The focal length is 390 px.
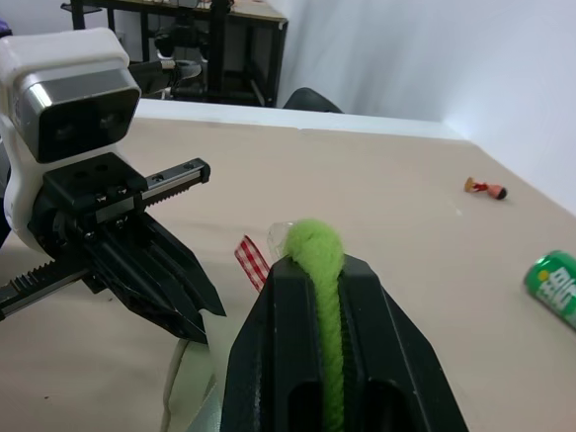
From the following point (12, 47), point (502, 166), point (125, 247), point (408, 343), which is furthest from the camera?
point (502, 166)

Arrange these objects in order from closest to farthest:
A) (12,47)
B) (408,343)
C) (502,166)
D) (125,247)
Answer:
1. (408,343)
2. (12,47)
3. (125,247)
4. (502,166)

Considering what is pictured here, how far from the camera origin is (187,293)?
0.16 m

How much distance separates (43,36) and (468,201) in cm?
59.7

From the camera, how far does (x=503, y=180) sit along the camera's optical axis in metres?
0.70

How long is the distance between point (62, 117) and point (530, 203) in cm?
68.6

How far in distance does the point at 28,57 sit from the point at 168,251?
0.09m

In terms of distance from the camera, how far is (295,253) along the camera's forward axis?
8.1 cm

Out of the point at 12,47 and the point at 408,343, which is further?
the point at 12,47

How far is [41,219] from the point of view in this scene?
18.2 centimetres

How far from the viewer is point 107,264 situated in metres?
0.17

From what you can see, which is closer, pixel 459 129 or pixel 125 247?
pixel 125 247

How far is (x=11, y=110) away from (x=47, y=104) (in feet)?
0.07

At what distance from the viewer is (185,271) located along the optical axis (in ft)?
0.57

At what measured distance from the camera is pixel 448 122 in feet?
2.94

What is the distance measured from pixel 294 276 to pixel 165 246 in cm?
12.2

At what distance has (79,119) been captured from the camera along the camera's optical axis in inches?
5.92

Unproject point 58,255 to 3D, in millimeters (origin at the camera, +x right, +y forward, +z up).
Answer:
(-113, 189, -19)

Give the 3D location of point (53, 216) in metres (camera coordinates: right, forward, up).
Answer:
(-0.110, 0.181, 0.000)

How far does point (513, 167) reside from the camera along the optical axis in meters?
0.74

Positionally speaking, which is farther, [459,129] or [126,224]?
[459,129]

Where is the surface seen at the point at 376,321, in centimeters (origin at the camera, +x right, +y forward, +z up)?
(1.5, 6.6, -1.8)
